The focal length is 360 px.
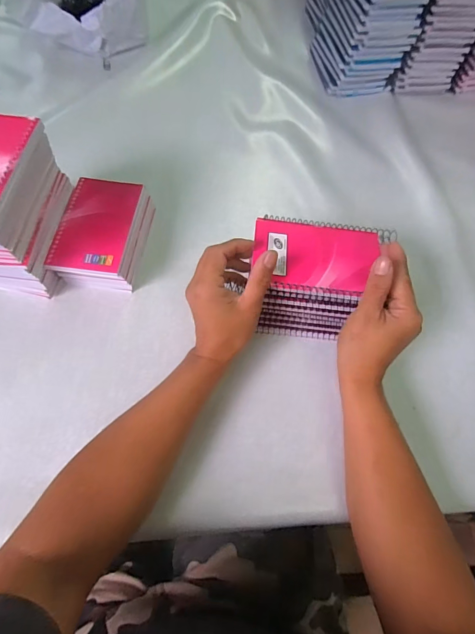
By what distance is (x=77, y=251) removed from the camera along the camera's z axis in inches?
15.04

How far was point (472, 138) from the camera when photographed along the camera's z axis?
1.924 feet

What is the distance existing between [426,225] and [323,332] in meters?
0.248

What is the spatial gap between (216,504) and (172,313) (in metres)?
0.201

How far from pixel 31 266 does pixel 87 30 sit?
0.464m

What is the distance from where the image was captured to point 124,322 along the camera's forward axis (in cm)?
41.2

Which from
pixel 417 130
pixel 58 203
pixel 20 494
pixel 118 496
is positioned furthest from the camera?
pixel 417 130

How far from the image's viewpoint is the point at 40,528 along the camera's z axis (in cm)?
25.8

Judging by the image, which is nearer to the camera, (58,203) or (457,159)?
(58,203)

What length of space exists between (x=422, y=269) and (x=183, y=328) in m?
0.308

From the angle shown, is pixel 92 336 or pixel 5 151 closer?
pixel 5 151

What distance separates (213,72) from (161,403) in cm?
58.9

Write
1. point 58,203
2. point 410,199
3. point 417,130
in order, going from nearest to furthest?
point 58,203 → point 410,199 → point 417,130

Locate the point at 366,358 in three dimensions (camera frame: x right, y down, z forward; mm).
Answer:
(117, 36, 333)

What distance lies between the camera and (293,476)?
1.165 ft

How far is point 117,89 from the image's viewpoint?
1.883 ft

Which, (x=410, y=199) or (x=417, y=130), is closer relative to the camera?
(x=410, y=199)

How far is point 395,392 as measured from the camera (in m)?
0.397

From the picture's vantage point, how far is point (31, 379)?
14.77 inches

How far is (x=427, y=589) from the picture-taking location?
282mm

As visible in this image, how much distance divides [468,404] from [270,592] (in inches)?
11.35

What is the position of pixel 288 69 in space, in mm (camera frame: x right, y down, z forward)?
(92, -454, 635)

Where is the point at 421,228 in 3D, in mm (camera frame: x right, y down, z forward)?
(248, -121, 487)
